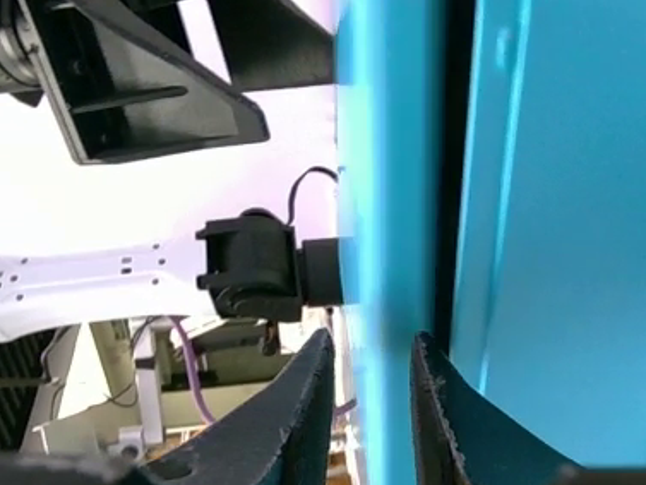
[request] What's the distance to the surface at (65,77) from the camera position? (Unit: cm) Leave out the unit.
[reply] 27.3
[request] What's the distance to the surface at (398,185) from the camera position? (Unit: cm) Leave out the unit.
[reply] 13.9
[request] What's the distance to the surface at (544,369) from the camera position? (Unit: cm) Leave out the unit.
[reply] 15.5
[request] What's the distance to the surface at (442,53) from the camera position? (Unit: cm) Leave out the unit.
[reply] 13.0
